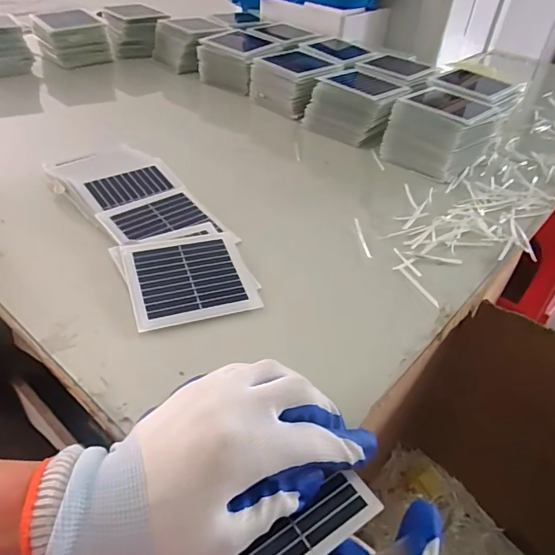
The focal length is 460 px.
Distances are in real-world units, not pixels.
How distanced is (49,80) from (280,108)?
41.3 cm

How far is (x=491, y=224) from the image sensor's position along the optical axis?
0.486m

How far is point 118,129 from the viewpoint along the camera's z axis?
864 millimetres

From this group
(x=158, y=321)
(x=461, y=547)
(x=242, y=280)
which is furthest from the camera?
(x=461, y=547)

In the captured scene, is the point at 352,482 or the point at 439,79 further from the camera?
the point at 439,79

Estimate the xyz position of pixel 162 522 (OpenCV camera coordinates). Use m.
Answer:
(-0.050, 0.106, 0.201)

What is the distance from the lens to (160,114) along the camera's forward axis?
87.8 cm

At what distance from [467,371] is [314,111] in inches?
24.00

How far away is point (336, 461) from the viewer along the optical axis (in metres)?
0.240

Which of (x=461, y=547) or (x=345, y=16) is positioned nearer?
(x=345, y=16)

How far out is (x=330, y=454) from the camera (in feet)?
0.780

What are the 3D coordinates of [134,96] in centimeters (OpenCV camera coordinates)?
(-26.8, -34.0, 87.3)

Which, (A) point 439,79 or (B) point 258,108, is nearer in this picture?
(A) point 439,79

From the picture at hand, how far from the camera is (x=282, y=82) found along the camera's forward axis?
661 millimetres

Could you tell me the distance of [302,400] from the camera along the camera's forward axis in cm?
23.9

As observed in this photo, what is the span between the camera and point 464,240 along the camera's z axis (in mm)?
462

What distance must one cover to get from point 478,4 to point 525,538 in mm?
1087

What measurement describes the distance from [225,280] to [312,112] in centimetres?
36.2

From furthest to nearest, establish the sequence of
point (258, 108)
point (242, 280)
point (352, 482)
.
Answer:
point (258, 108) > point (242, 280) > point (352, 482)

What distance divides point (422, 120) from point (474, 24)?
585 millimetres

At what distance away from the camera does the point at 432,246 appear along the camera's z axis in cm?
44.6

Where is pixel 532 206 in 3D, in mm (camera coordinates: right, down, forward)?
(287, -80, 522)

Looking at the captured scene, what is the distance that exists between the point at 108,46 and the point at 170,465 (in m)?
0.809
